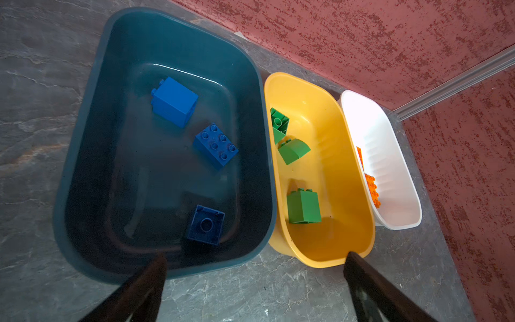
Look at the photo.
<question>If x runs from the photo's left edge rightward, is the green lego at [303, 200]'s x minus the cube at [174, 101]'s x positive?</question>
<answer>Yes</answer>
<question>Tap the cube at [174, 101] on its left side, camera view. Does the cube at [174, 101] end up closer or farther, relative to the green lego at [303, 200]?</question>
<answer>Closer</answer>
